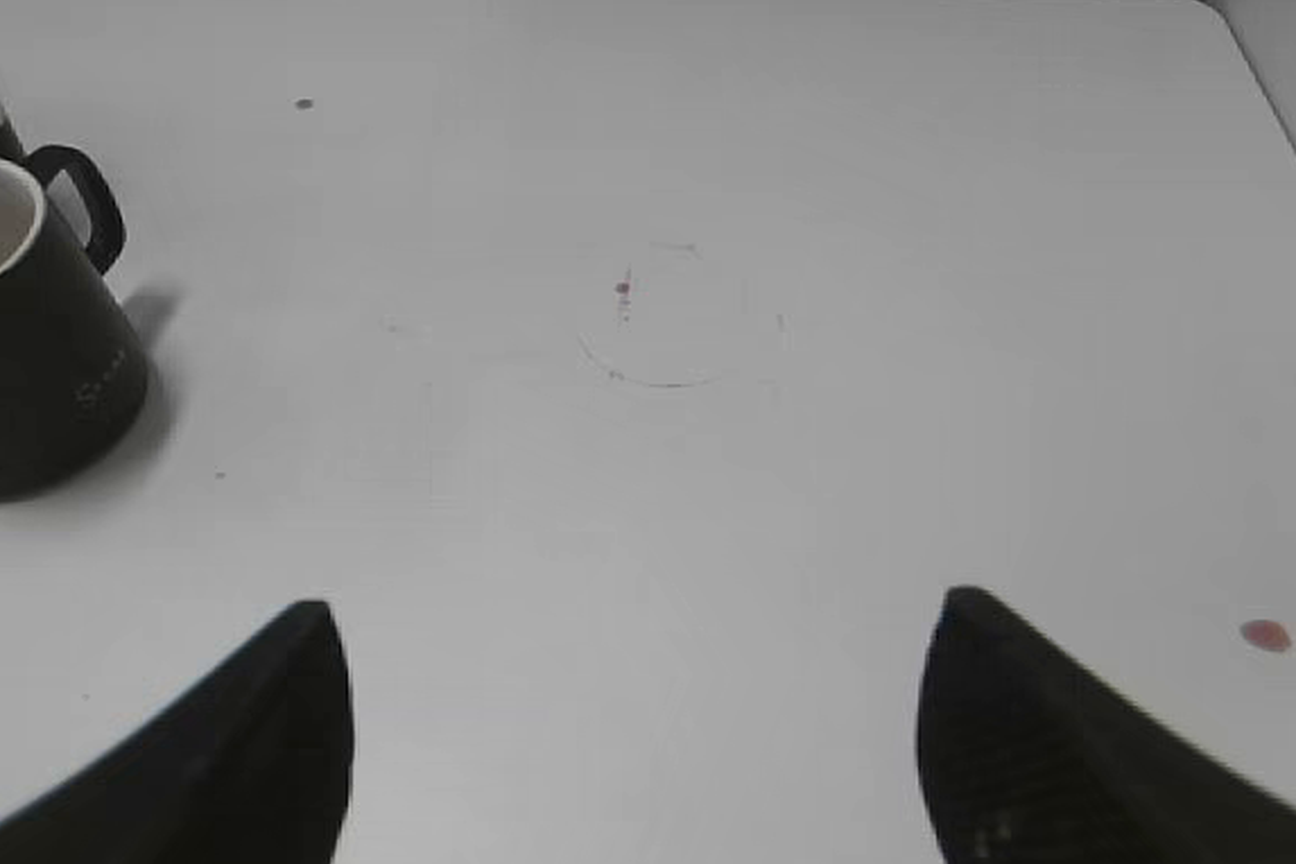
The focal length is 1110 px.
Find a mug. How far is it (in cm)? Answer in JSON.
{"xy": [39, 372], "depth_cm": 36.5}
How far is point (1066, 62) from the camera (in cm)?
57.4
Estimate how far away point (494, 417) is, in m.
0.425
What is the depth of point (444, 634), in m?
0.367
